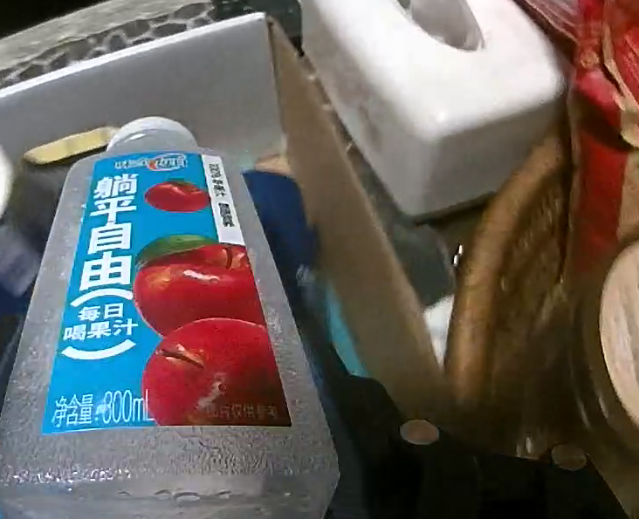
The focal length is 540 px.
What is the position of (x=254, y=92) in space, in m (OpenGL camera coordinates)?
(-0.035, 0.094, -0.293)

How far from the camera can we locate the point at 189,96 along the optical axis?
0.919 ft

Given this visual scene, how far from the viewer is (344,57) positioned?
0.291 metres

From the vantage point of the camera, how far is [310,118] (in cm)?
24.7

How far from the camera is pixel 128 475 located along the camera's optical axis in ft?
0.249

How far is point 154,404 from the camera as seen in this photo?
8.8cm

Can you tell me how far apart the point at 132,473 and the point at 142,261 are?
2.23 inches

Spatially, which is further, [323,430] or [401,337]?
[401,337]

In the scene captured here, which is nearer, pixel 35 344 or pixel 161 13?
pixel 35 344

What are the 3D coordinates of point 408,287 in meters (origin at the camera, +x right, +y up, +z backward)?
(0.031, -0.010, -0.186)

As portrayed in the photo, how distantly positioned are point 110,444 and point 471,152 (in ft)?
0.760

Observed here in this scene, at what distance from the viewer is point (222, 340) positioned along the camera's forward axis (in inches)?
4.06

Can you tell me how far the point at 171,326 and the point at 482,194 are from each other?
243 mm

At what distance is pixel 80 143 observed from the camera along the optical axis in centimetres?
27.9

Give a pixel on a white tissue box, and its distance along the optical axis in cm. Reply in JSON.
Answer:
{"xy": [422, 57], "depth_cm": 26.3}

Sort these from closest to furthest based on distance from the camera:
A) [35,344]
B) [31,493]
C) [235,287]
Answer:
[31,493], [35,344], [235,287]

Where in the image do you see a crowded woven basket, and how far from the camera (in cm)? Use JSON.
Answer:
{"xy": [484, 300], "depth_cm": 22.9}

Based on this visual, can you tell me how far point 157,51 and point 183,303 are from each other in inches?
7.41

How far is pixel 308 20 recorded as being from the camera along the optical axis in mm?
321
